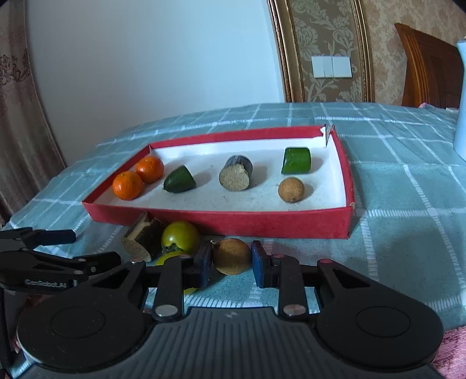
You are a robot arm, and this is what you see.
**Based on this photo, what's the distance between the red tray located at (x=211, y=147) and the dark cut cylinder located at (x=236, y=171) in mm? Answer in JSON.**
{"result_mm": 133}

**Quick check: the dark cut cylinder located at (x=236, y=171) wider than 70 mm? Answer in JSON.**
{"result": false}

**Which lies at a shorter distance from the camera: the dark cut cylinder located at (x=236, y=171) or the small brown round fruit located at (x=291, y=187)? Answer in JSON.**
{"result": "small brown round fruit"}

